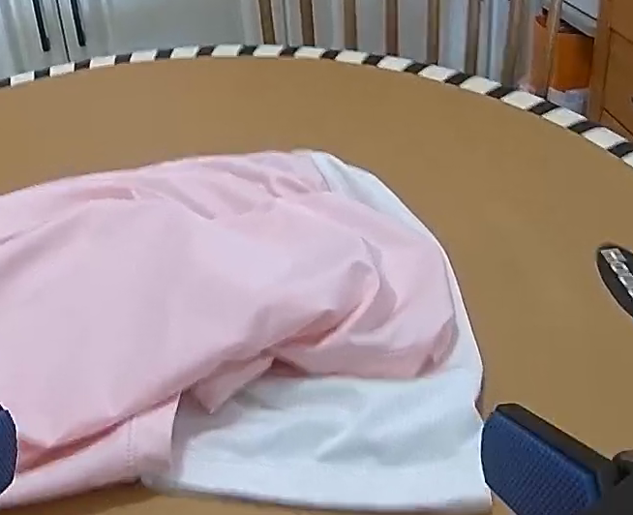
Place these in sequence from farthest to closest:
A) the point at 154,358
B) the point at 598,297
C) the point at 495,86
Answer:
the point at 495,86 → the point at 598,297 → the point at 154,358

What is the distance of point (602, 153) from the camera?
524mm

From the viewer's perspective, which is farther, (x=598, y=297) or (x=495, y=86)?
(x=495, y=86)

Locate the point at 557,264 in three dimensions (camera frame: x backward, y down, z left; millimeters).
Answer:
(-418, 5, -146)

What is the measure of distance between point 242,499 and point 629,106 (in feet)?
3.044

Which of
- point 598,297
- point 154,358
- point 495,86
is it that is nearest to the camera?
point 154,358

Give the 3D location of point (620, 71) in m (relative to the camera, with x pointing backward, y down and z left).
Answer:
(-0.994, -0.277, -0.466)

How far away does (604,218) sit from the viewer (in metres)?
0.454

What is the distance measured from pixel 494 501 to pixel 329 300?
0.116m

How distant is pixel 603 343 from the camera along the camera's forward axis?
36.2 cm

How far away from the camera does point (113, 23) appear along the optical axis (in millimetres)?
1257

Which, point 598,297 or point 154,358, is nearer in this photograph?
point 154,358

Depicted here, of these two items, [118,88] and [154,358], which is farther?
[118,88]

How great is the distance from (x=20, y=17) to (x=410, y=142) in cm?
98.1

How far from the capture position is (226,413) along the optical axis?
0.325 m

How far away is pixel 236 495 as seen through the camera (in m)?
0.292

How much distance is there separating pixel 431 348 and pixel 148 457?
136 mm

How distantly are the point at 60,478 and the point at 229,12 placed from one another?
3.781 feet

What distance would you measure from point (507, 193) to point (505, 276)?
91 millimetres

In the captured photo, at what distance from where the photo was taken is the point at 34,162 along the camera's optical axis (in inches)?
21.17

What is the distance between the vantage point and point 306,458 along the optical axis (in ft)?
0.997

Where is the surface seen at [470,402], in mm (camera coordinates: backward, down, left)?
(-315, 65, -70)

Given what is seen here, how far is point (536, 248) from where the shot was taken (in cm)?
43.0
